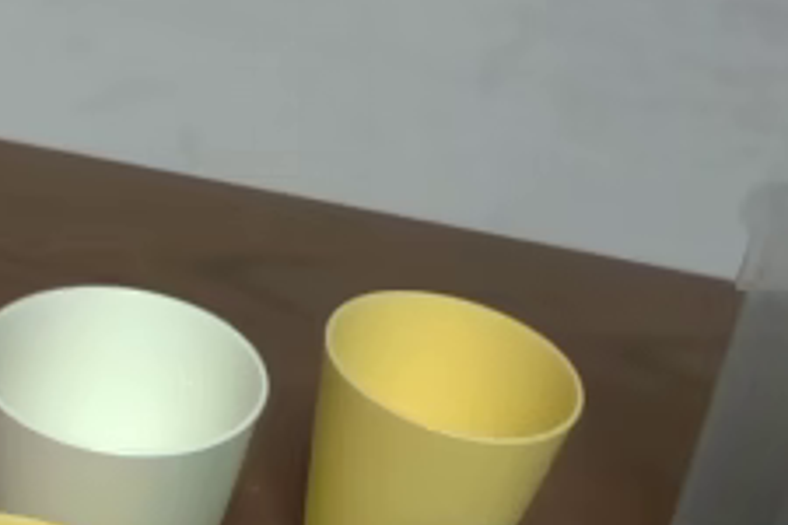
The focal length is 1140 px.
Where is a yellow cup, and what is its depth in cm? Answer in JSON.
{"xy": [446, 390], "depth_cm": 35.8}
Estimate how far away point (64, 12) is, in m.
0.560
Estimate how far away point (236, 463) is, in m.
0.294
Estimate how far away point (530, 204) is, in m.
0.586
